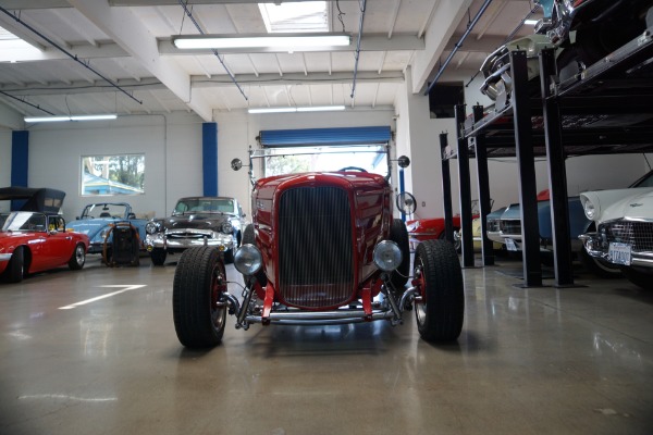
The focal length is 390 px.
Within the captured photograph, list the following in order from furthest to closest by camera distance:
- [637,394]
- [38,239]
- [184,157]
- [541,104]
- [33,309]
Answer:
[184,157], [38,239], [541,104], [33,309], [637,394]

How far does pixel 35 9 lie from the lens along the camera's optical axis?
6.98 m

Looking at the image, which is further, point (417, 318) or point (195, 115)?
point (195, 115)

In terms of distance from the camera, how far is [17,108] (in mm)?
13531

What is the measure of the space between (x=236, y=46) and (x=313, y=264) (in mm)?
6739

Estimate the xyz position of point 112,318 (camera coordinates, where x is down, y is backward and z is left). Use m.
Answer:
(0.90, -3.47, 1.92)

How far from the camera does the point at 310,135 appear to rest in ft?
45.0

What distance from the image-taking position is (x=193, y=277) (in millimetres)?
2346

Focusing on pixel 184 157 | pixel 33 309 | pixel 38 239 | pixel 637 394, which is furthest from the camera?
pixel 184 157

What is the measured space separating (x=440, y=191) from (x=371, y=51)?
4.35 meters

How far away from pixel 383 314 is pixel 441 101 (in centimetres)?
1040

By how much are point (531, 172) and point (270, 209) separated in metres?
3.40

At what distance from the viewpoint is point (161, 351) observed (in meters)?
2.47

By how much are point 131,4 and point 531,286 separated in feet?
26.5

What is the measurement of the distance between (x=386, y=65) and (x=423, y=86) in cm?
126

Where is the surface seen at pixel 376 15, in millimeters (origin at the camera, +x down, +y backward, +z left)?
(-4425, -8477, -1085)

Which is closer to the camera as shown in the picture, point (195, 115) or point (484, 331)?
point (484, 331)

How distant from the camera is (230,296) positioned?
246 centimetres

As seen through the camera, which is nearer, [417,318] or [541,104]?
[417,318]

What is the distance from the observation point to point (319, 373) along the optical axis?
203cm

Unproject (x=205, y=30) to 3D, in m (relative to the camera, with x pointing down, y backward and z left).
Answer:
(-4.27, -8.85, 2.78)

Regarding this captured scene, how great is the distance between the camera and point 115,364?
89.1 inches

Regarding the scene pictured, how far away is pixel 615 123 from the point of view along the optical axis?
571cm
